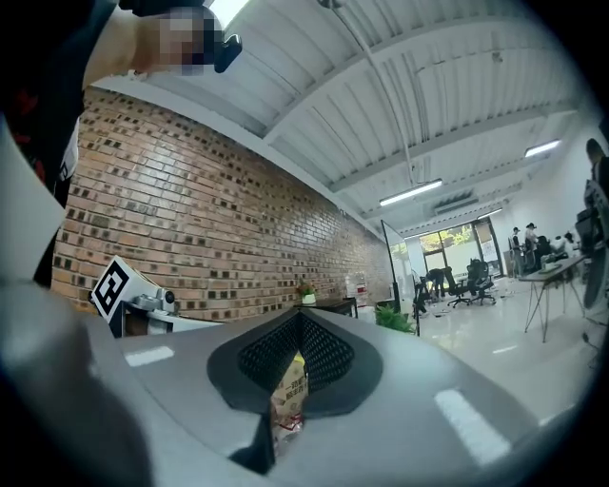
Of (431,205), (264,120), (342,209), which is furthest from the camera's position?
(431,205)

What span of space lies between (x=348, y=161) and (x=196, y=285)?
2.419 m

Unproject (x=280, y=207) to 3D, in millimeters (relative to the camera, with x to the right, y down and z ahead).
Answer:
(-226, -282, 1351)

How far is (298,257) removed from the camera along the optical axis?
1.365m

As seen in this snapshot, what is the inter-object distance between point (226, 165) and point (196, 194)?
37.9 centimetres

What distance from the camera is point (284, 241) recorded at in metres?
1.286

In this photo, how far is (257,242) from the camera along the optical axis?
1061 millimetres

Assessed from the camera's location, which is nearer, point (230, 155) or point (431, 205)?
point (230, 155)

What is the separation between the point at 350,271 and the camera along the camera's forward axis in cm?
217.1

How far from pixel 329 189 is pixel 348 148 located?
0.872 meters

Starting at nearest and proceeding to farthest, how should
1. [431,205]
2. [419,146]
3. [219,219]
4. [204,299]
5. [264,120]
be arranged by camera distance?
[204,299] < [219,219] < [264,120] < [419,146] < [431,205]

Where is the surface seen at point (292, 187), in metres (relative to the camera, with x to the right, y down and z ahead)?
(-0.128, -0.565, 1.592)

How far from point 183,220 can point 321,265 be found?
4.462 feet

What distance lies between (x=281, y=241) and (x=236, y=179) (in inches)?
25.09

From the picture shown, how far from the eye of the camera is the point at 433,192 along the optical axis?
104.63 inches

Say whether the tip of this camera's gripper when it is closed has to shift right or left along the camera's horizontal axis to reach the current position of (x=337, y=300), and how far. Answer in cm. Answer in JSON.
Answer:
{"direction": "right", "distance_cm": 30.5}

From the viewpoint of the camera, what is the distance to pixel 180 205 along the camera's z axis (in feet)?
2.265

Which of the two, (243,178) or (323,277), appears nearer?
(243,178)

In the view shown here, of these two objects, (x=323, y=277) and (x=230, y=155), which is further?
(x=323, y=277)

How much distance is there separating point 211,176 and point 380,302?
3.561 meters

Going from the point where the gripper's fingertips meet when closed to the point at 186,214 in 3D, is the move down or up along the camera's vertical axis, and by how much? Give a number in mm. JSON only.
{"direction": "up", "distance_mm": 188}

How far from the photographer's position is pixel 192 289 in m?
0.645

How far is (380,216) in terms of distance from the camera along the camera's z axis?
3696 mm

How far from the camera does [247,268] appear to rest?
0.945 metres

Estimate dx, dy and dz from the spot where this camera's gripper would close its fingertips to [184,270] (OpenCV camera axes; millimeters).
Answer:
(-642, 129, 530)

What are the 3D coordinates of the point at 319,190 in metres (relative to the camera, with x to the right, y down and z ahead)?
(0.228, -0.688, 2.060)

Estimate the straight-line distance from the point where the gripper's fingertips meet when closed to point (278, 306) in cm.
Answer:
107.7
